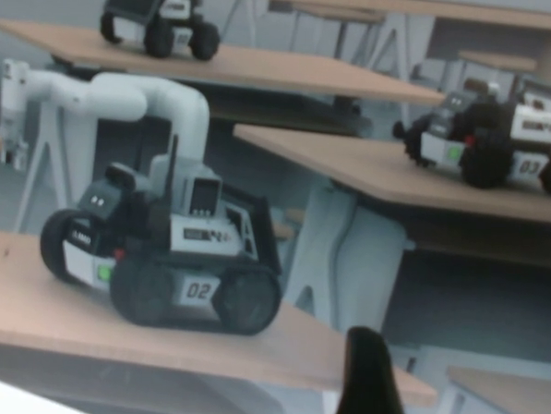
Prompt: Find the distance between pixel column 351, row 33 and the camera. In inches, please.
Response: Roughly 4.7 inches

Prompt: Pixel column 313, row 396 to pixel column 411, row 149, how far? In inches, please.
Response: Roughly 2.4 inches

Prompt: Need depth of pixel column 312, row 315 from the camera. In inches, please.
Response: Roughly 5.1 inches

Prompt: What's the distance from my viewpoint to pixel column 20, row 158? In inches, please.
Response: Roughly 5.6 inches

